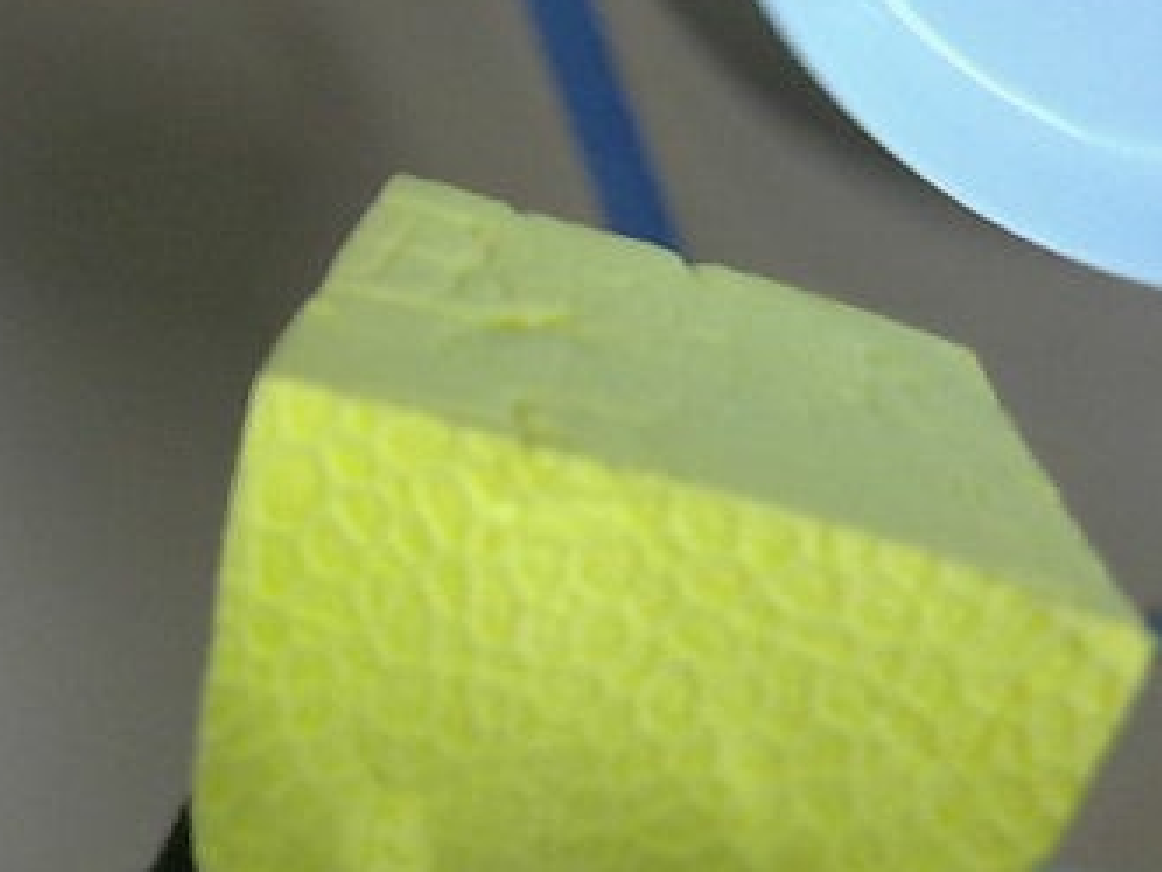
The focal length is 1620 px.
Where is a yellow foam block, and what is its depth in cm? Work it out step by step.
Position in the image: (677, 656)
Edge pixels: (221, 593), (1108, 741)
Size in pixels = sqrt((1108 - 221)^2 + (741 - 593)^2) = 899 px
True size: about 6.4 cm
Depth = focal length * true size / size in pixels = 1620 * 6.4 / 899 = 11.5 cm
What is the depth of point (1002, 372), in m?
0.250
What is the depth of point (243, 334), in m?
0.259
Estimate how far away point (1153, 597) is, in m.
0.259
